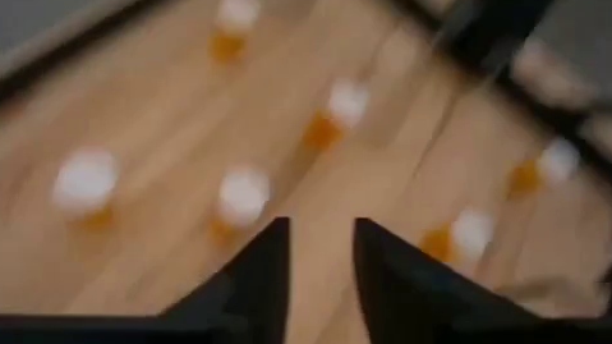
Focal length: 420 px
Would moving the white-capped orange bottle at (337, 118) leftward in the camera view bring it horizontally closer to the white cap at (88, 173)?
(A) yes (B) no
A
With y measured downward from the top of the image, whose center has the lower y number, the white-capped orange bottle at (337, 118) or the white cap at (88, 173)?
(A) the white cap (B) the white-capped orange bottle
B
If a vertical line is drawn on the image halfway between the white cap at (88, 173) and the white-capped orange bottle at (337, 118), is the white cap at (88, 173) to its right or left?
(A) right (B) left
B
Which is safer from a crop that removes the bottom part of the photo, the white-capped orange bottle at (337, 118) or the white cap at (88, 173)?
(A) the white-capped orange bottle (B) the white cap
A
